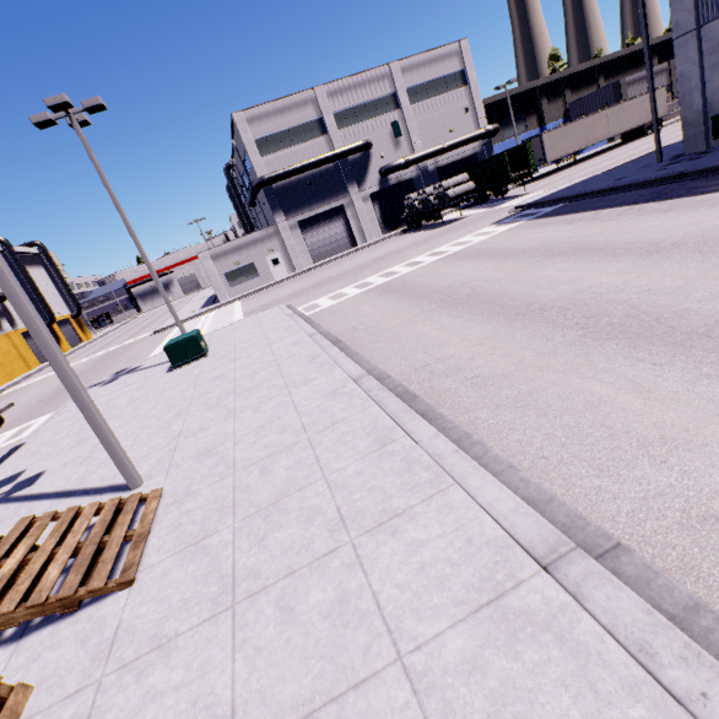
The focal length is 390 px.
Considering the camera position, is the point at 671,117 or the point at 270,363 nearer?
the point at 270,363

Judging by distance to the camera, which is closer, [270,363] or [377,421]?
[377,421]

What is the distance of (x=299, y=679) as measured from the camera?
2.97 m

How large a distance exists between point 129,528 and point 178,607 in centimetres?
229

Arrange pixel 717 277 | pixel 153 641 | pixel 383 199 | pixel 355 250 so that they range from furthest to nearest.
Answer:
pixel 383 199 > pixel 355 250 > pixel 717 277 > pixel 153 641

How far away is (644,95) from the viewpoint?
127 feet

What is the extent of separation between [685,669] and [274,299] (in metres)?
26.0

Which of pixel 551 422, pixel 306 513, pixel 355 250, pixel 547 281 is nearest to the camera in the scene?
pixel 306 513

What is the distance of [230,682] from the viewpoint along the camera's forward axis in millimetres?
3124

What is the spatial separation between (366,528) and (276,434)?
3.12 meters

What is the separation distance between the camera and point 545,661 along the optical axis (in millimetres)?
2560

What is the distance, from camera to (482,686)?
2.55 metres

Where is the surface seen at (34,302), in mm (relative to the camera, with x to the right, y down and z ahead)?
(-44944, -7985, 52807)

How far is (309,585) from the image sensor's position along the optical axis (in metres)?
3.70

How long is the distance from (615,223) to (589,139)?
110 feet

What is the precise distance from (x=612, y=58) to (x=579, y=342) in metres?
71.1

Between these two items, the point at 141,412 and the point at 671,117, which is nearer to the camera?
the point at 141,412

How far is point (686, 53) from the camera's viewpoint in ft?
55.8

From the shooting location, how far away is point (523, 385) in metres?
6.01

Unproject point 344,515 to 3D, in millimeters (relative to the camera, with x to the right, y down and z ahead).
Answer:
(-174, 1713, 4386)

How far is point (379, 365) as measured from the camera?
28.9 ft

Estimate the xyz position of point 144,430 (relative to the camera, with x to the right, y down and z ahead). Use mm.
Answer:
(-5350, 1731, 9661)

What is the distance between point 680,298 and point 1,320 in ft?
197
